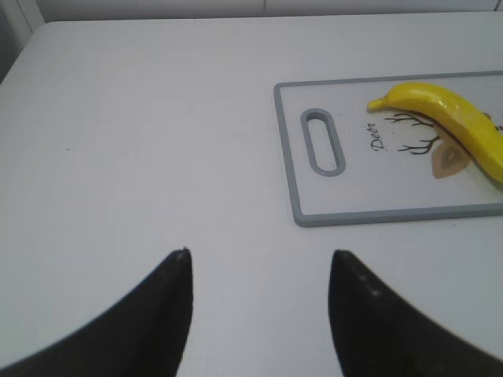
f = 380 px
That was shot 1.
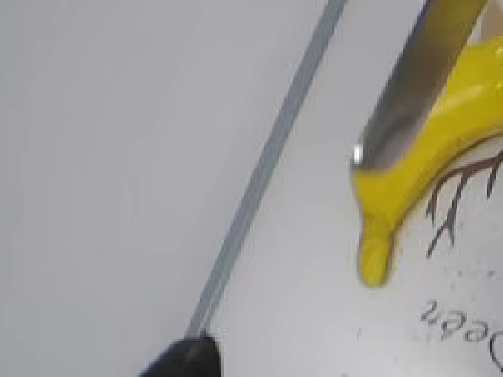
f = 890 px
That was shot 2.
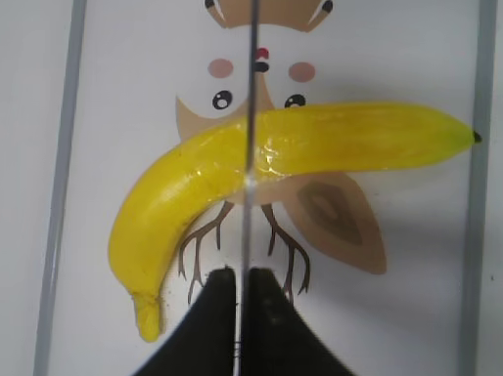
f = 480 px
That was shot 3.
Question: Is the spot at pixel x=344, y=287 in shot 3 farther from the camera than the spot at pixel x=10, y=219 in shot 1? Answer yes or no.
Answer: No

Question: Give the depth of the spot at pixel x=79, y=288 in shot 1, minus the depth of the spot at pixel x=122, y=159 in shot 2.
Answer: -2.4 inches

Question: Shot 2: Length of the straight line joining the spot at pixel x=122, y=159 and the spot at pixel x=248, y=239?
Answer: 2.9 inches

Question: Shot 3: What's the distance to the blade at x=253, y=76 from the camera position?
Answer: 10.2 inches

